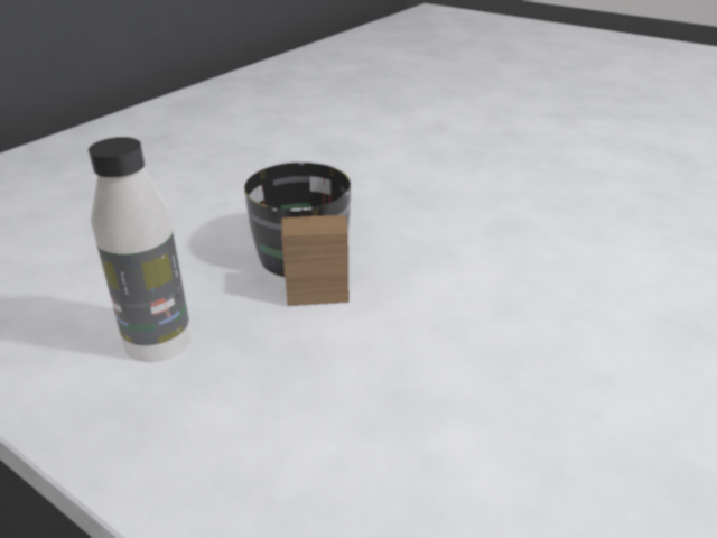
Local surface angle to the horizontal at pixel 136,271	90 deg
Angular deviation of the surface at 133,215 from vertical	20 deg
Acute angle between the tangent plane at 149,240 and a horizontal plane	90 deg
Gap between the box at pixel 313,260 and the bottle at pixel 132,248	73mm
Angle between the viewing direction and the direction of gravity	56 deg
